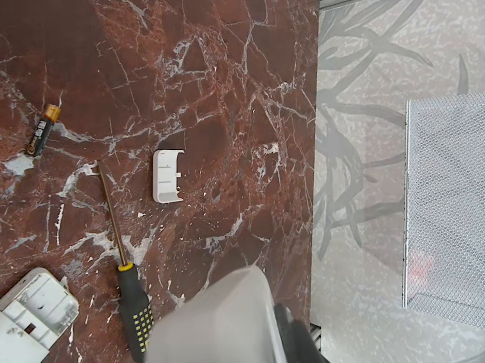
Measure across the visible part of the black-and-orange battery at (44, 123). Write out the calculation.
Actual size ≈ 4.1 cm
Edge pixels: (30, 155), (54, 105)
Size in the image = √((54 − 30)² + (155 − 105)²) = 55 px
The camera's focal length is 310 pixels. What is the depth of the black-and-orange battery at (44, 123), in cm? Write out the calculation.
Distance from the camera = focal length × actual size / size in the image = 310 × 4.1 / 55 = 23.1 cm
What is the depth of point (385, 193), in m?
0.672
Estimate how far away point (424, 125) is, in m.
0.540
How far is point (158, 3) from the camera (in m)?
0.348
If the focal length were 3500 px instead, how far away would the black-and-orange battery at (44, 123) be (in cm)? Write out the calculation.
Distance from the camera = focal length × actual size / size in the image = 3500 × 4.1 / 55 = 260.9 cm
